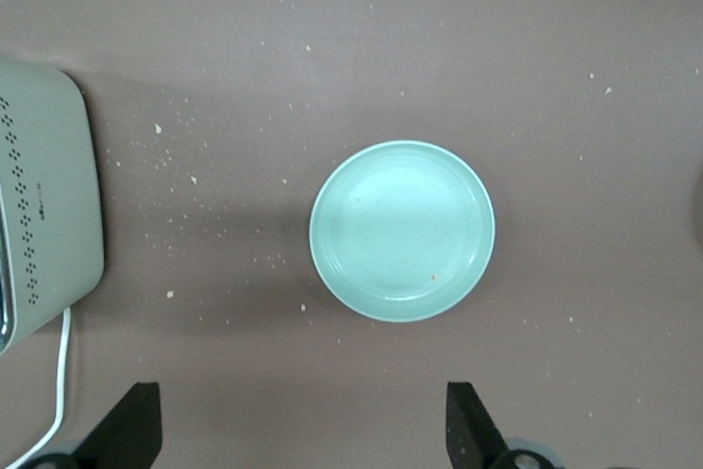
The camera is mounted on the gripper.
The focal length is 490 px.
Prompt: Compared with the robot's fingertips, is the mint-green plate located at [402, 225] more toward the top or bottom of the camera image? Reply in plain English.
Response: The mint-green plate located at [402, 225] is closer to the top edge than the robot's fingertips.

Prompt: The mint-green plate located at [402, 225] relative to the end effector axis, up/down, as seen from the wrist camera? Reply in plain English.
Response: Nudge it 0.5 in up.

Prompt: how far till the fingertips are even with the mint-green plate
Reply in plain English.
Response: About 14.7 in, forward only.

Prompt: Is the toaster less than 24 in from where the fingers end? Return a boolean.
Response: True

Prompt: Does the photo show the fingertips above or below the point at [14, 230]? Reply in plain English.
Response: In the photo, the fingertips are below the point at [14, 230].

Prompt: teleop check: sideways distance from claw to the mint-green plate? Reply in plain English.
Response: It comes to 3.3 in right.

